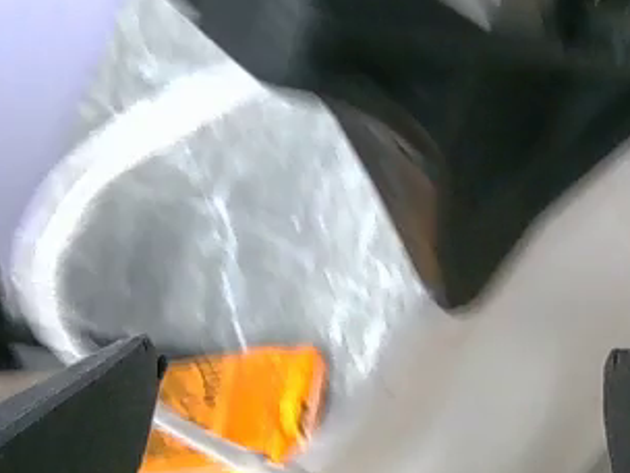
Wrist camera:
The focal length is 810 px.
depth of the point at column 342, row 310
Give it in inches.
20.5
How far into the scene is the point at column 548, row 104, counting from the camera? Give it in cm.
14.1
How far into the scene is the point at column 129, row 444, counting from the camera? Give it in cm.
14.1
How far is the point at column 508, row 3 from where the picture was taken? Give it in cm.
8.4
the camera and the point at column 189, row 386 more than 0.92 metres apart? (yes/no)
no
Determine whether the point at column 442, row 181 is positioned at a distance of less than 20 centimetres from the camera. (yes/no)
yes
